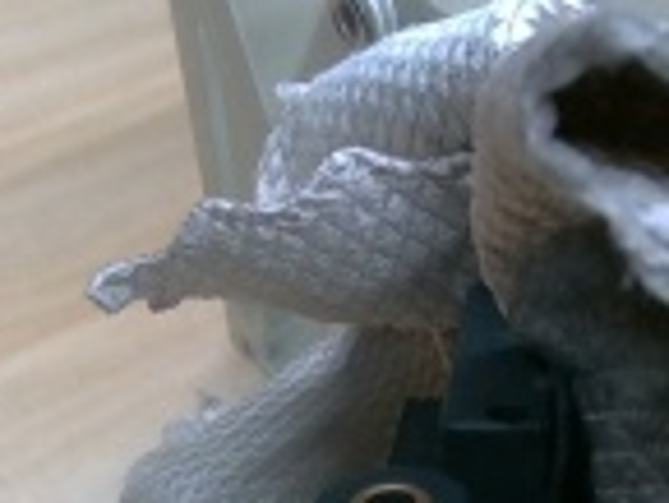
The depth of the cloth at (x=648, y=246) is 69 mm.
The actual distance between pixel (x=154, y=334) and the cloth at (x=648, y=246) is close to 233 mm.
Along the camera's viewing axis, pixel (x=362, y=394) is 120 mm out.
Along the camera's viewing axis, pixel (x=122, y=94) is 351 mm out.
Pixel (x=154, y=334) appears at a camera distance of 290 mm.
Of pixel (x=29, y=71) and pixel (x=569, y=417), the camera is farther from pixel (x=29, y=71).
